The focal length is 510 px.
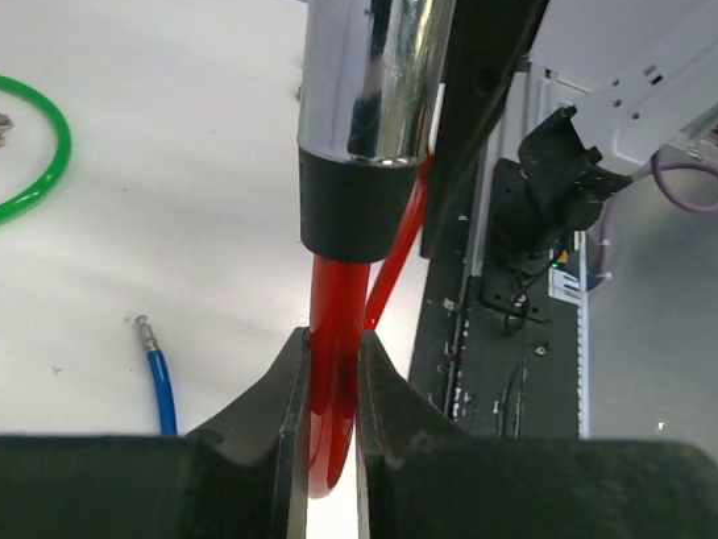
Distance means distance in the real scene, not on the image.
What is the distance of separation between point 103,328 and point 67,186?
0.474 ft

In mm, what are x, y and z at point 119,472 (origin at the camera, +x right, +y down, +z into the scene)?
(-15, 13, 32)

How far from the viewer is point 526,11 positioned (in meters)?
0.15

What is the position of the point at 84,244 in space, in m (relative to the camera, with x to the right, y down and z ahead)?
(-0.233, -0.021, 0.427)

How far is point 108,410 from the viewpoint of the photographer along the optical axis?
0.37 m

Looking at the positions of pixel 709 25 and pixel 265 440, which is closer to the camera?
pixel 265 440

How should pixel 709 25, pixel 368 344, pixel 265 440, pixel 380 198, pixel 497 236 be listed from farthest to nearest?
1. pixel 497 236
2. pixel 709 25
3. pixel 368 344
4. pixel 380 198
5. pixel 265 440

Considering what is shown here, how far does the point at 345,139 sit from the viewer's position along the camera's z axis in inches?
3.35

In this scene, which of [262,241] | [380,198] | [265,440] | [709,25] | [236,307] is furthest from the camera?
[262,241]

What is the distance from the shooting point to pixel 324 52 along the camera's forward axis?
0.08 metres

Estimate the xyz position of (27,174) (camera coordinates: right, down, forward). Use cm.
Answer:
(-29.5, -8.4, 44.4)

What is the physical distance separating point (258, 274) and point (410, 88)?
1.270 feet

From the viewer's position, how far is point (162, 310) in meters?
0.42

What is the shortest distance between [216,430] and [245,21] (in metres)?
0.65

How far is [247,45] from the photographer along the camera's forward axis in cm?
59.9

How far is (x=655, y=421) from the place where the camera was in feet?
1.60

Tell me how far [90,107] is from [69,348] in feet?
0.83

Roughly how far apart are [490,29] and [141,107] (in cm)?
45.4

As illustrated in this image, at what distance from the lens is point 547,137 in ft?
1.47

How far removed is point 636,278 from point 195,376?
1.572 feet

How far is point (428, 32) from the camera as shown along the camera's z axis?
0.265ft
